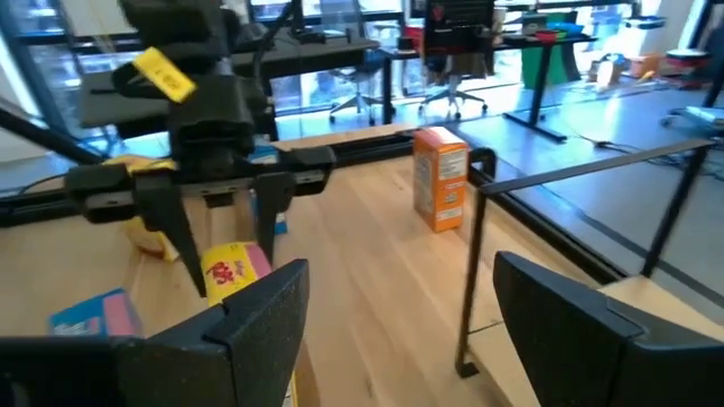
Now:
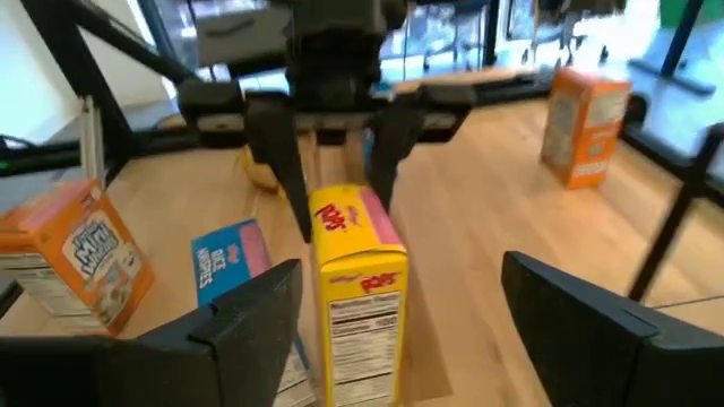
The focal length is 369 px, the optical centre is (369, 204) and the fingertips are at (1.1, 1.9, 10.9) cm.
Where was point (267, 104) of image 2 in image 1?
[154, 179]
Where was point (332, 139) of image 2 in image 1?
[221, 200]
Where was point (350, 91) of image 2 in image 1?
[228, 163]
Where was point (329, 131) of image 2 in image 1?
[216, 195]
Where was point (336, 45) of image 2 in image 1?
[212, 129]
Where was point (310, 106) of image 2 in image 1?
[194, 178]
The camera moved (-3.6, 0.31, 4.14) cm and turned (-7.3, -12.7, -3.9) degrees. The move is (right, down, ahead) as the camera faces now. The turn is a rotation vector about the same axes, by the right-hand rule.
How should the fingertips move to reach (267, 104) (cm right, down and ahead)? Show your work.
Same point in image 1: (154, 179)
Lens distortion: too large to triangulate
Depth ≈ 22.0 cm
Right of the camera = (x - centre x) × depth / focal length = (267 - 369) × 22.0 / 369 = -6.1 cm
Down from the camera = (y - centre y) × depth / focal length = (104 - 204) × 22.0 / 369 = -6.0 cm
From the fingertips = (right, down, depth) - fingertips = (-6.1, -6.0, 22.0) - (1.1, 1.9, 10.9) = (-7.2, -7.9, 11.1) cm
Is that point where the fingertips would close? no
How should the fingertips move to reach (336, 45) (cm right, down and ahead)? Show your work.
Same point in image 1: (212, 129)
Lens distortion: small
Corrected for the turn = (212, 129) rotated by (7.3, 12.7, 3.9) degrees = (305, 77)
Disparity in y = 77 - 45 = 32 px
Pixels from centre = 77 - 204 = -127 px
Depth = (focal length × move down - pixels from centre × move ahead) / disparity = (369 × 0.31 - (-127) × 4.14) / 32 = (114.39 - (-525.78)) / 32 = 640.17 / 32 = 20.0 cm
Right of the camera = (x - centre x) × depth / focal length = (336 - 369) × 20.0 / 369 = -1.8 cm
Down from the camera = (y - centre y) × depth / focal length = (45 - 204) × 20.0 / 369 = -8.6 cm
From the fingertips = (right, down, depth) - fingertips = (-1.8, -8.6, 20.0) - (1.1, 1.9, 10.9) = (-2.9, -10.5, 9.1) cm
Is that point where the fingertips would close? no
